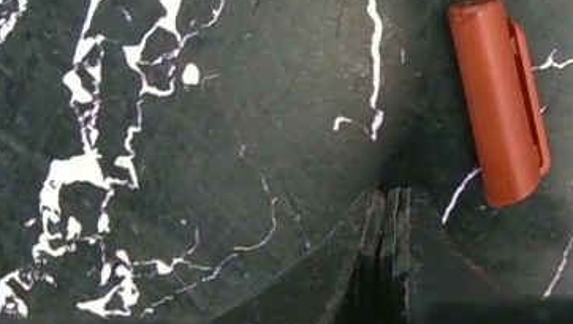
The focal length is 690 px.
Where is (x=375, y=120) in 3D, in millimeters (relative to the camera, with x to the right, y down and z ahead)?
(20, -9, 150)

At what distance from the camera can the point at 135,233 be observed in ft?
0.590

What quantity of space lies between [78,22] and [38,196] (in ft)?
0.154

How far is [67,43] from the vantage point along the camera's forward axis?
6.53 inches

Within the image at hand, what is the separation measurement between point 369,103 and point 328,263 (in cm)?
5.6

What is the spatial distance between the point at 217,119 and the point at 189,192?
0.021 meters

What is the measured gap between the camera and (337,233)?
0.380 ft

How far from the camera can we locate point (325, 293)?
0.089m

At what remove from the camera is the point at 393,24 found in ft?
0.462

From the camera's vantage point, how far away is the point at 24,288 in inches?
7.74

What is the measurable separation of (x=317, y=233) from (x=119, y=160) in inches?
1.97

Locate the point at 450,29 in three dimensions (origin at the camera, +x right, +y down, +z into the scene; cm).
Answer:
(3.4, -2.7, 13.7)

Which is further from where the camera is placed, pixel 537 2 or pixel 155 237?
pixel 155 237

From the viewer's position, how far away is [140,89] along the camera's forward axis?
0.164m

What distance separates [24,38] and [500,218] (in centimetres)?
11.5

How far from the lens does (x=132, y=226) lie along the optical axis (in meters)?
0.179

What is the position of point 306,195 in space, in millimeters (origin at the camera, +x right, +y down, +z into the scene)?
(5, 8, 162)

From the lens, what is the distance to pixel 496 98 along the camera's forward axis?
131 millimetres
